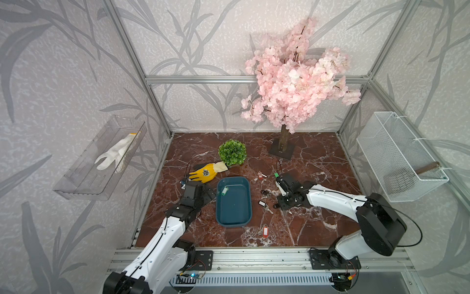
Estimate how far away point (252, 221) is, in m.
0.856
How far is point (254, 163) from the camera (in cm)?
106.8
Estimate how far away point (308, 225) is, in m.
0.846
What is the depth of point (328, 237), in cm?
81.4
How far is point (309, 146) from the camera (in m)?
1.152
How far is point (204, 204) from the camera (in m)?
0.764
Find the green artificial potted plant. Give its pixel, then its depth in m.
(232, 152), 0.953 m
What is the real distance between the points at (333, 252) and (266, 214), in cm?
31.1
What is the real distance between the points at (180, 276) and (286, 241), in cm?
45.5
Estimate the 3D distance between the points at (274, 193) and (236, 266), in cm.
37.6
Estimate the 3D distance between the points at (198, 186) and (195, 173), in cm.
35.5
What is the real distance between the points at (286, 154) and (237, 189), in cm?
38.0
